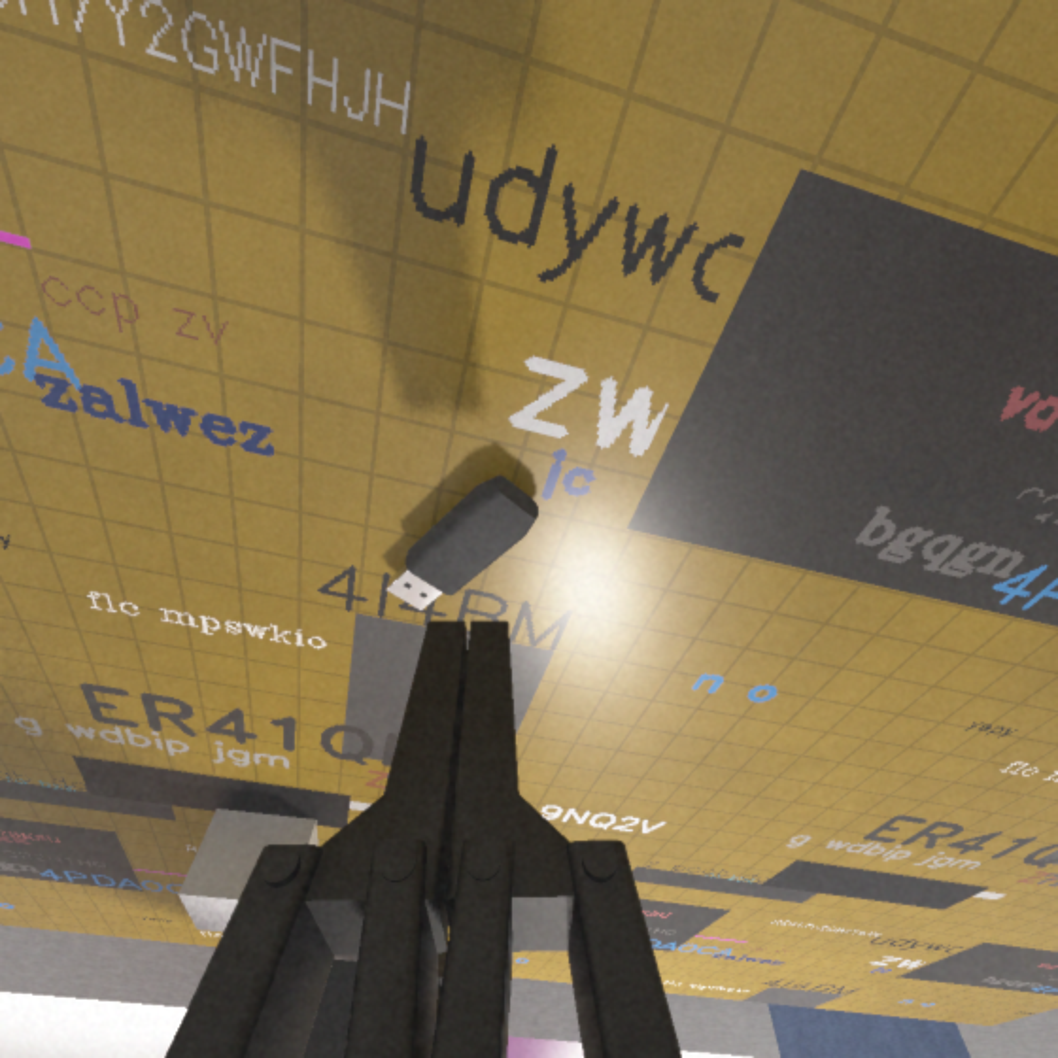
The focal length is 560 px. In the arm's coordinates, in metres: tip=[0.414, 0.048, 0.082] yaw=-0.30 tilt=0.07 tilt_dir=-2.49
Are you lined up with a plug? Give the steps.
Plug: pixel (465, 543)
Spot straight below the gripper: (483, 554)
Error right in the image ≈ -0.004 m
Error up in the image ≈ 0.004 m
Image right, in the arm's axes = (cos(yaw), sin(yaw)) = (cos(-0.30), sin(-0.30)) = (0.955, -0.296)
Image up, in the arm's axes = (-sin(yaw), cos(yaw)) = (0.296, 0.955)
Move = error right × image right + error up × image up = -0.004 × (0.955, -0.296) + 0.004 × (0.296, 0.955) = (-0.003, 0.005) m
Goal = tip + move = (0.414, 0.048) + (-0.003, 0.005) = (0.411, 0.053) m
Distance to move = √((-0.003)² + 0.005²) = 0.006 m
Lined up (within 0.02 m)? 0.006 < 0.02, so yes
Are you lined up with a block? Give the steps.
Block: pixel (235, 860)
Spot straight below the gripper: (483, 554)
Error right in the image ≈ -0.112 m
Error up in the image ≈ -0.170 m
Image right, in the arm's axes = (cos(yaw), sin(yaw)) = (cos(-0.30), sin(-0.30)) = (0.955, -0.296)
Image up, in the arm's axes = (-sin(yaw), cos(yaw)) = (0.296, 0.955)
Move = error right × image right + error up × image up = -0.112 × (0.955, -0.296) + (-0.170) × (0.296, 0.955) = (-0.157, -0.129) m
Goal = tip + move = (0.414, 0.048) + (-0.157, -0.129) = (0.257, -0.081) m
Distance to move = √((-0.157)² + (-0.129)²) = 0.203 m
Lined up (within 0.02 m)? 0.203 ≥ 0.02, so no
